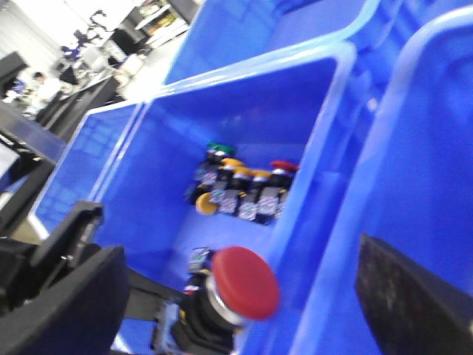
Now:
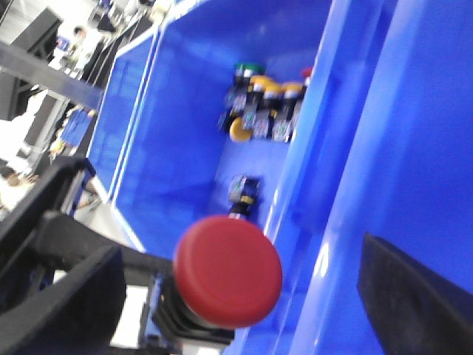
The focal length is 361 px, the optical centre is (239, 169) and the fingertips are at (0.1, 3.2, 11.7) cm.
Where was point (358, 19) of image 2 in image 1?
[333, 139]
